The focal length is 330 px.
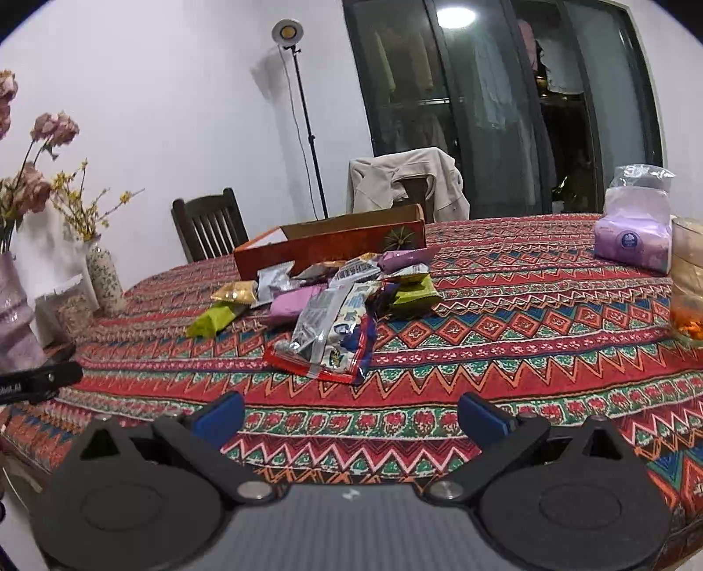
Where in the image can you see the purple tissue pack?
(633,237)

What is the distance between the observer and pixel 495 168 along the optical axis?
2209mm

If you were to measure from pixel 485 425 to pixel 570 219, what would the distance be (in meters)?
0.797

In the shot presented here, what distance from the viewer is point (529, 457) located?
0.070 m

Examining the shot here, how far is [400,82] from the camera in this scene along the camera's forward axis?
1.867 meters

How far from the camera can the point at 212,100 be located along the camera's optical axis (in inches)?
46.73

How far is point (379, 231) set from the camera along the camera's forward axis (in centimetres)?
48.3

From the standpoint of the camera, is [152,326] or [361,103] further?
[361,103]

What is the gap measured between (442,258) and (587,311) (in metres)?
0.276

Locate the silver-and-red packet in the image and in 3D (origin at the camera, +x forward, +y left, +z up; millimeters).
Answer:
[330, 338], at (278, 19, -18)

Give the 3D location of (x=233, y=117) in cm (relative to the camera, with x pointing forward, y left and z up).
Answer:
(137.3, 61.8, 103.4)

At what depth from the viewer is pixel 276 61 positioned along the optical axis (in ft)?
5.412

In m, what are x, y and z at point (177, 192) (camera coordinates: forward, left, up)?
(1.023, 0.651, 0.463)

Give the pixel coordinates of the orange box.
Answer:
(334, 248)

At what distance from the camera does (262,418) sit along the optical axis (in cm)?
23.0

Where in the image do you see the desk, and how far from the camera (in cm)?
(505, 281), 38.2 cm

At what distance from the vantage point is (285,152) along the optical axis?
1952 mm

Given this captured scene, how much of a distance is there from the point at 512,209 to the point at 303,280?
2448 millimetres

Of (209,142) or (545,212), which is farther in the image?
(545,212)

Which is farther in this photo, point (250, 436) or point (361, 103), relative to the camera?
point (361, 103)

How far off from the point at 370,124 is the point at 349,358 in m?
2.037
